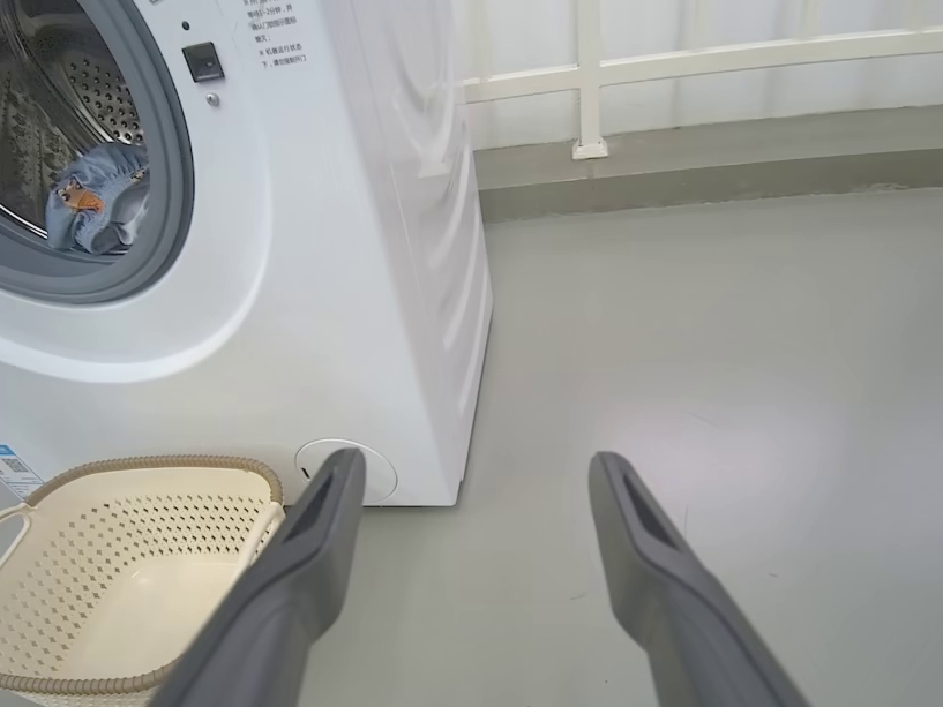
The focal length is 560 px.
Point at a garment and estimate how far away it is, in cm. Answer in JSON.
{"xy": [97, 200], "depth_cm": 51.5}
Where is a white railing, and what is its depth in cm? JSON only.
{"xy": [595, 73], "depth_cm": 107.4}
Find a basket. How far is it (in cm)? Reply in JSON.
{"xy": [149, 528], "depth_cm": 59.9}
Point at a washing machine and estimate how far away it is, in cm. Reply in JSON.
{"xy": [267, 332], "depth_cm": 46.7}
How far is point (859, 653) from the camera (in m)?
0.421
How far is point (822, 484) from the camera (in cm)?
54.6
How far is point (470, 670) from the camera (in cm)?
46.6
